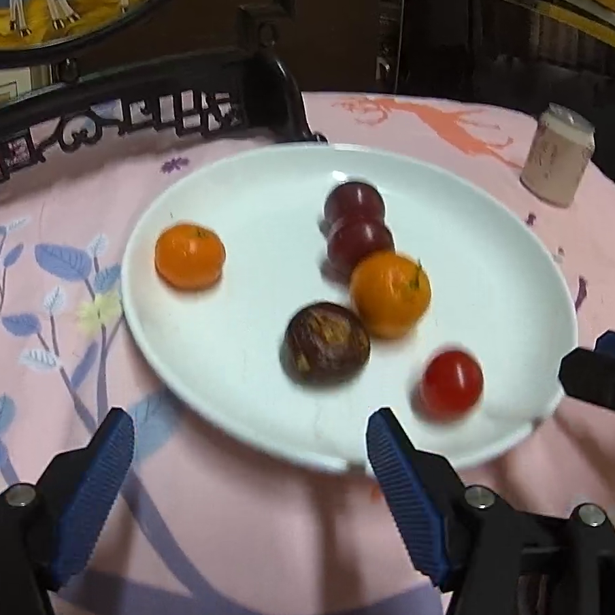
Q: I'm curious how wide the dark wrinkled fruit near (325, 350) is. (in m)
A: 0.039 metres
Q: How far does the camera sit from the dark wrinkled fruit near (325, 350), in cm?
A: 17.8 centimetres
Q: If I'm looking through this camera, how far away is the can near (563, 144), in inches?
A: 11.4 inches
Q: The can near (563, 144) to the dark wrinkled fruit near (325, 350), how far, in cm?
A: 33.1 centimetres
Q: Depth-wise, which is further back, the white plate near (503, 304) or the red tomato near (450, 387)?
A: The white plate
